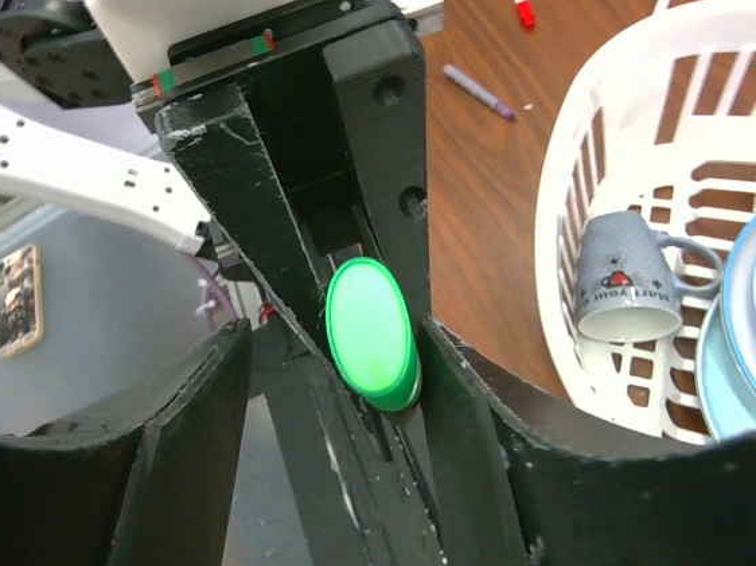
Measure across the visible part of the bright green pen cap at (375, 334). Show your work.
Real size ~ 1.5 cm
Edges: (329, 345), (411, 327)
Size in the image = sqrt((411 - 329)**2 + (345 - 327)**2) = 84 px
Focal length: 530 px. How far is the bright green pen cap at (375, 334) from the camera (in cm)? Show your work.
Depth = focal length * real size / size in the image = 530 * 1.5 / 84 = 9.5 cm
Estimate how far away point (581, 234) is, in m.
0.425
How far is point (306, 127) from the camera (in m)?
0.143
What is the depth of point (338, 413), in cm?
49.0
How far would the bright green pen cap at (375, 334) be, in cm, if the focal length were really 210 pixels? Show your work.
Depth = focal length * real size / size in the image = 210 * 1.5 / 84 = 3.8 cm
